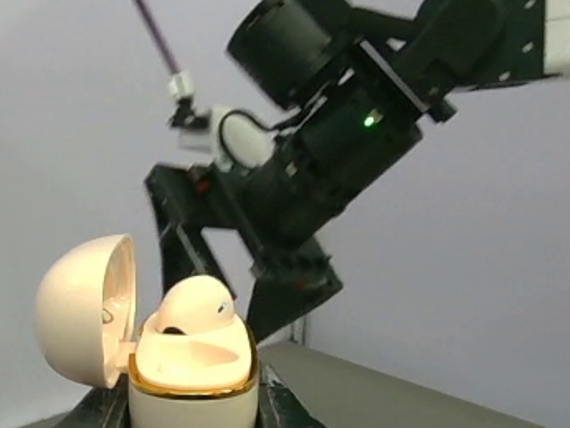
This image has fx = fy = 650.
What about the pale peach charging case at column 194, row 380, within 10 millimetres of the jaw tips?
(A) No
(B) Yes
A
How far is the pale peach earbud at column 199, row 303 from the end of the gripper fingers?
(A) 26 millimetres
(B) 48 millimetres
A
